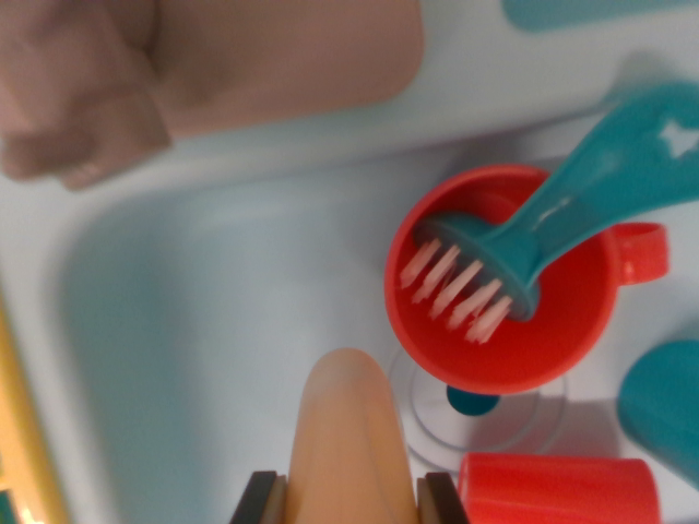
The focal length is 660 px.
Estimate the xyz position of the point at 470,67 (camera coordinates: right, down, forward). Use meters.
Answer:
(0.024, -0.042, 0.140)

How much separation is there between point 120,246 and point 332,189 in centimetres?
6.3

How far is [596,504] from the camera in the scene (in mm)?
190

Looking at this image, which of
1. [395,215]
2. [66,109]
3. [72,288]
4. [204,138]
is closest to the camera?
[66,109]

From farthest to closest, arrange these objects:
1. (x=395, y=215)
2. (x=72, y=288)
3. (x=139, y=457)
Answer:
1. (x=395, y=215)
2. (x=139, y=457)
3. (x=72, y=288)

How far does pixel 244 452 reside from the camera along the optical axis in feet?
0.718

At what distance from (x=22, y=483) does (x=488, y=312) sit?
11.9 cm

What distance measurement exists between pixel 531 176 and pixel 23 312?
12.0 centimetres

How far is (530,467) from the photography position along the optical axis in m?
0.202

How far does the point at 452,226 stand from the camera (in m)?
0.173

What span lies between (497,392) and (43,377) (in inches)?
4.28

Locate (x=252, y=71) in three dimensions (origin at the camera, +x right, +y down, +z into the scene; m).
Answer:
(-0.019, -0.036, 0.123)

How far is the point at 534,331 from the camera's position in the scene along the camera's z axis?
185 millimetres

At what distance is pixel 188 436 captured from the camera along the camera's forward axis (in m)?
0.209

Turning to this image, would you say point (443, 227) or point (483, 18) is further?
point (443, 227)

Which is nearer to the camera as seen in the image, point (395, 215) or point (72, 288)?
point (72, 288)

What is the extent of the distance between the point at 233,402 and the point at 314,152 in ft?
0.343

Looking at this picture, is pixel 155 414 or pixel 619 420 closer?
pixel 155 414

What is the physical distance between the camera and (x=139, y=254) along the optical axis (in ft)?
0.611

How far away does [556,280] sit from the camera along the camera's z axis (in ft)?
0.608

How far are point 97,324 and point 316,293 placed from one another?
2.64 inches

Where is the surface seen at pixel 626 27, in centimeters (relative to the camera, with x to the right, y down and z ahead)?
(5.6, -5.0, 14.0)

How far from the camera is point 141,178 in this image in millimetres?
142
